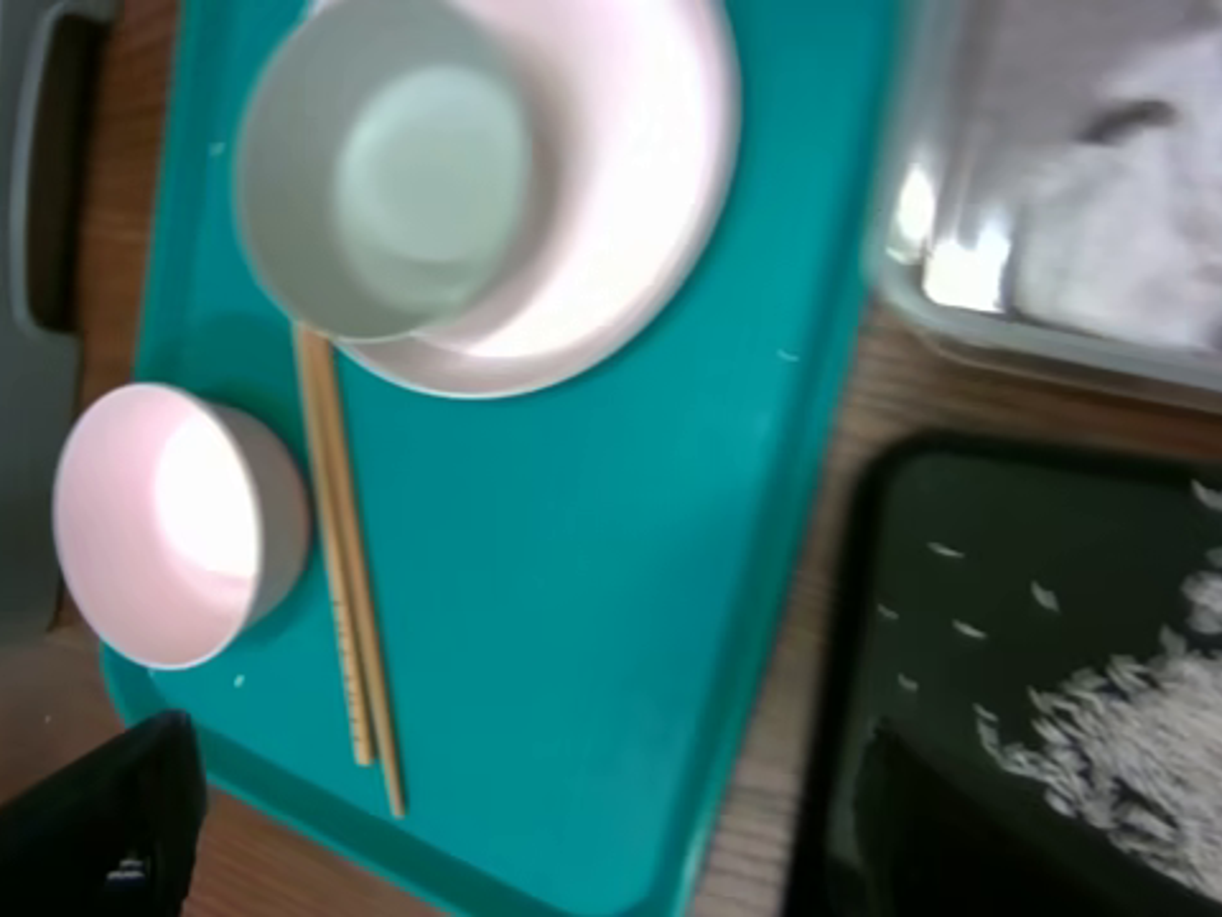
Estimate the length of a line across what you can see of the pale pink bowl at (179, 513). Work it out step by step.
Real span ~ 11.4 cm
Edges: (74, 596), (273, 433)
Apparent span = sqrt((273 - 74)**2 + (596 - 433)**2) = 257 px
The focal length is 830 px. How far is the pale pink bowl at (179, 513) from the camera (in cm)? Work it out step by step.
Distance = focal length * real span / apparent span = 830 * 11.4 / 257 = 36.8 cm
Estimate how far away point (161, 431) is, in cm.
37.7
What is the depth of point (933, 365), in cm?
26.4
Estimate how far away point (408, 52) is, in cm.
31.2
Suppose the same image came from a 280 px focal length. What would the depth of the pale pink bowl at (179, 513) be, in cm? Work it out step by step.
Distance = focal length * real span / apparent span = 280 * 11.4 / 257 = 12.4 cm
